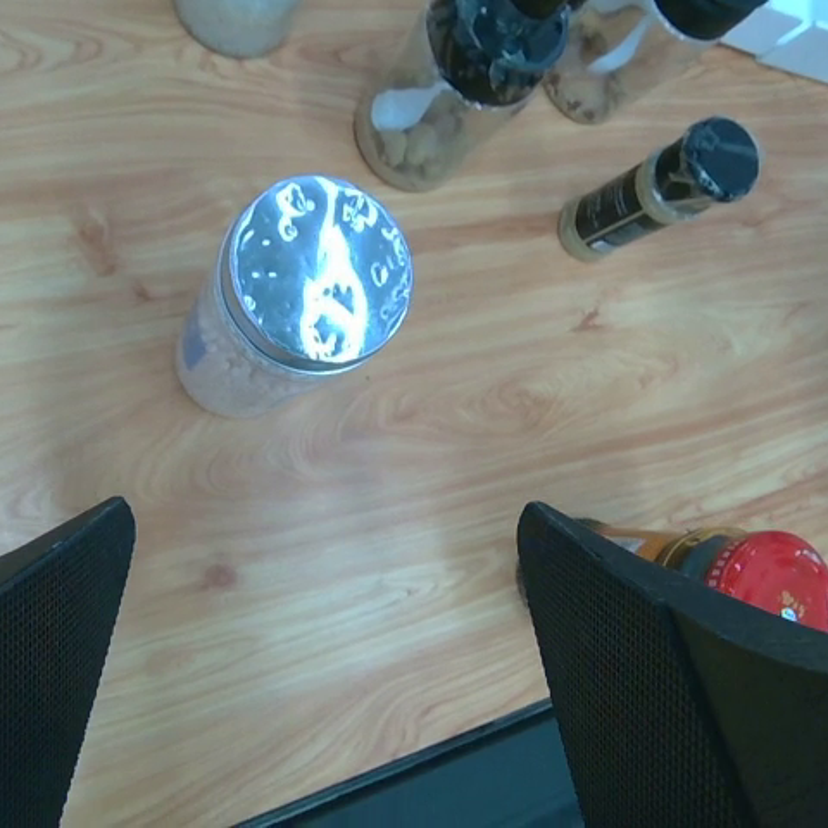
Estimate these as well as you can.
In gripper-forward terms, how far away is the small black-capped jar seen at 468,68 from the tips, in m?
0.211 meters.
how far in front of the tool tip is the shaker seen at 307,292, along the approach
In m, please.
0.071 meters.
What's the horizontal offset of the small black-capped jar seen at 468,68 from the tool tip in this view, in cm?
Right: 5.8 centimeters.
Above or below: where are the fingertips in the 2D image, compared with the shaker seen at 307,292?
Below.
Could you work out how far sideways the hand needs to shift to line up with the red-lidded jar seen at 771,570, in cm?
Right: 17.2 centimeters.
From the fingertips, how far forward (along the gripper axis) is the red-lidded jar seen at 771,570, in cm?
4.2 centimeters.
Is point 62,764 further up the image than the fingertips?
No.
